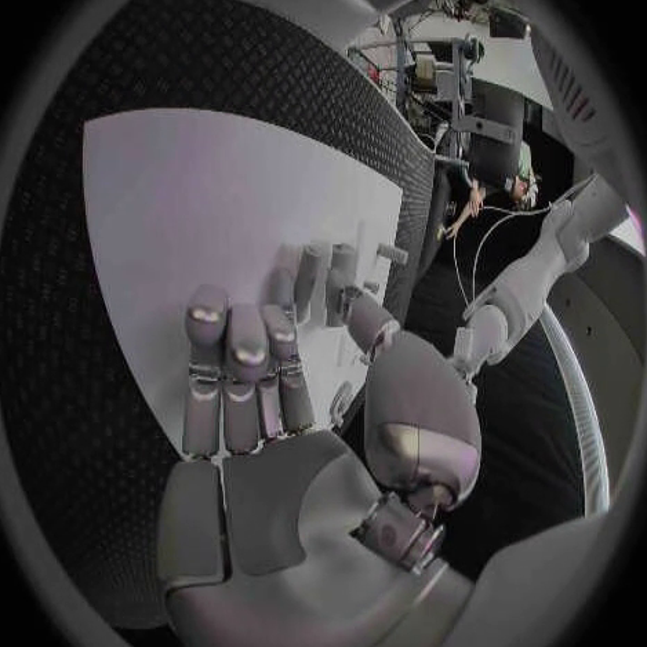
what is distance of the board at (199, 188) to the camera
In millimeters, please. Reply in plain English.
The camera is separated from the board at (199, 188) by 69 mm.
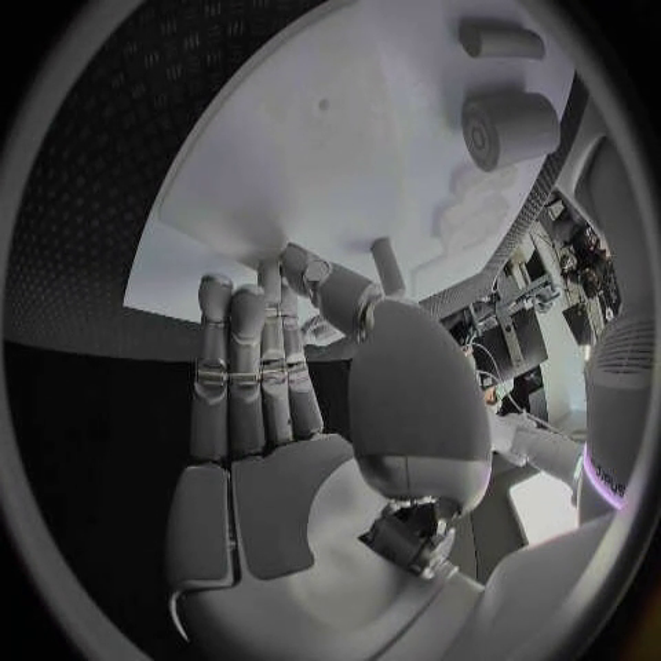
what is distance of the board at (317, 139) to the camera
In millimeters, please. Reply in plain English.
The camera is separated from the board at (317, 139) by 65 mm.
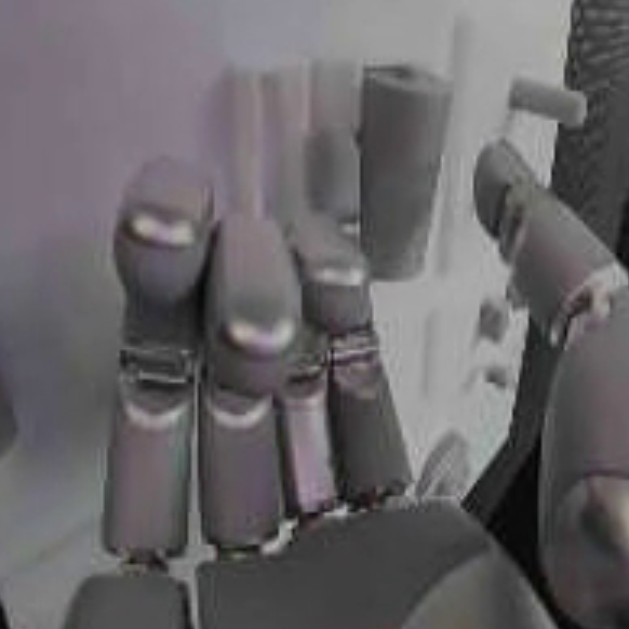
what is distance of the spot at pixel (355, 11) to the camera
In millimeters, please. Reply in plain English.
The camera is separated from the spot at pixel (355, 11) by 135 mm.
